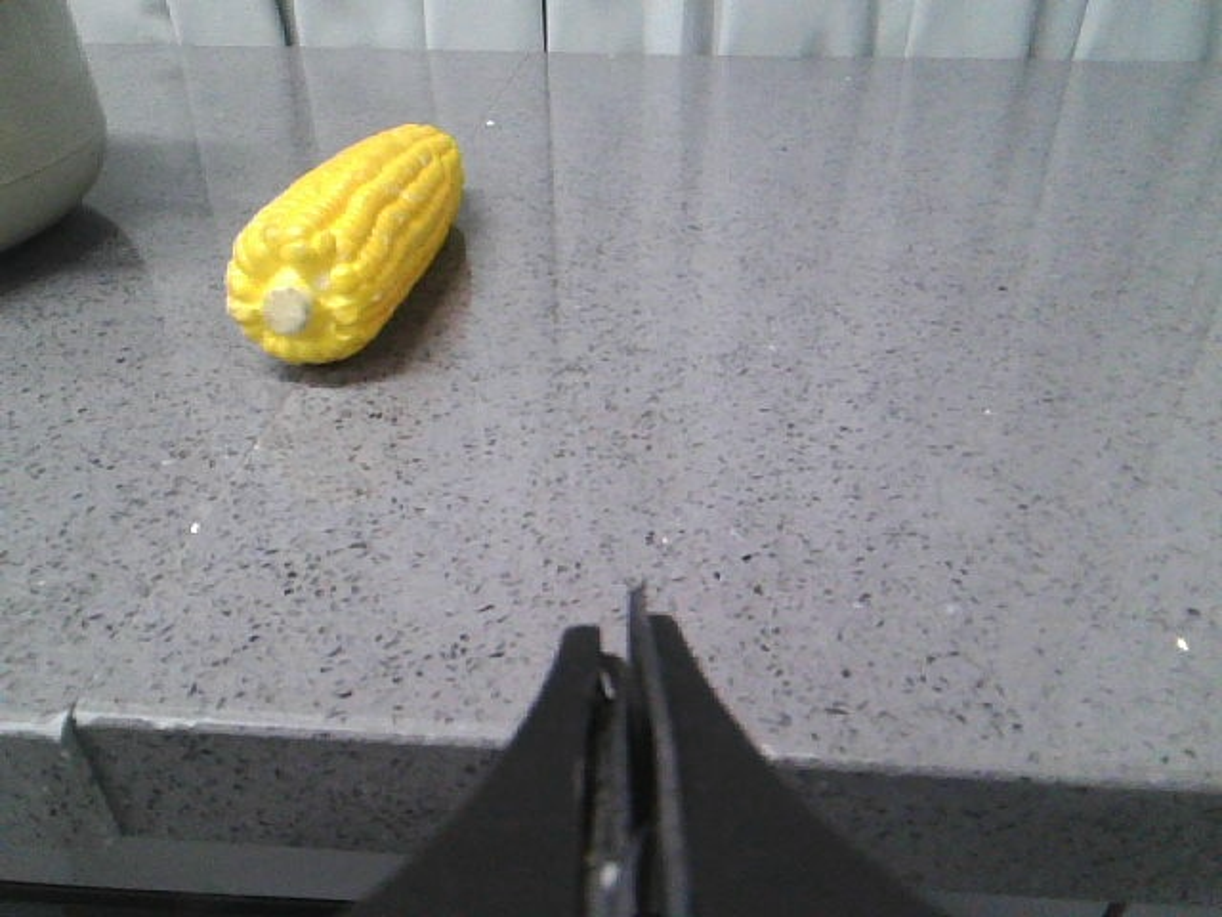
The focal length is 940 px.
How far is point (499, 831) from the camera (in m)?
0.07
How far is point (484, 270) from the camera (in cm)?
36.6
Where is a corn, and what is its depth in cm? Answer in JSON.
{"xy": [348, 241], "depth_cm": 27.5}
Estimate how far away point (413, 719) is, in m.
0.18
